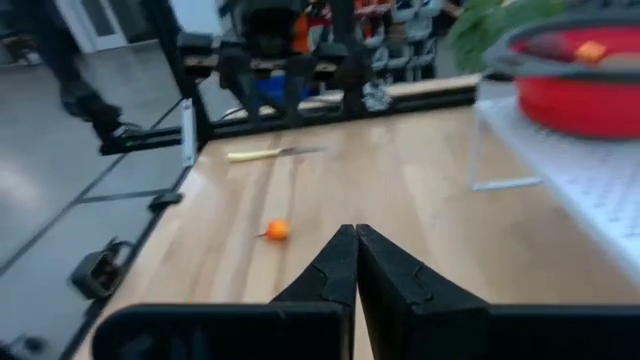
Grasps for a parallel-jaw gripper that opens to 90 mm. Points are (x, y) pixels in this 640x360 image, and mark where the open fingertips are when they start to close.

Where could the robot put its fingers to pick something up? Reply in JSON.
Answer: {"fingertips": [[262, 231], [296, 236]]}

